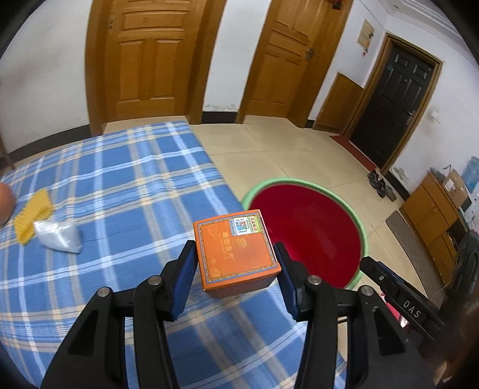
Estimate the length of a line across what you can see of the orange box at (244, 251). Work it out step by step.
Physical span ≈ 4.3 cm
Edges: (198, 261), (272, 246)
Span in pixels = √((272 − 198)² + (261 − 246)²) = 76 px
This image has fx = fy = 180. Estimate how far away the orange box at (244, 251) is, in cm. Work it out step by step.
Distance = focal length × physical span ÷ span in pixels = 180 × 4.3 ÷ 76 = 10.2 cm
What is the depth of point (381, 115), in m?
1.852
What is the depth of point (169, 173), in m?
0.258
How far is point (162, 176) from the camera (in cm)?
24.9
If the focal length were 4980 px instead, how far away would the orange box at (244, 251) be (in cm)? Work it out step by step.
Distance = focal length × physical span ÷ span in pixels = 4980 × 4.3 ÷ 76 = 281.8 cm
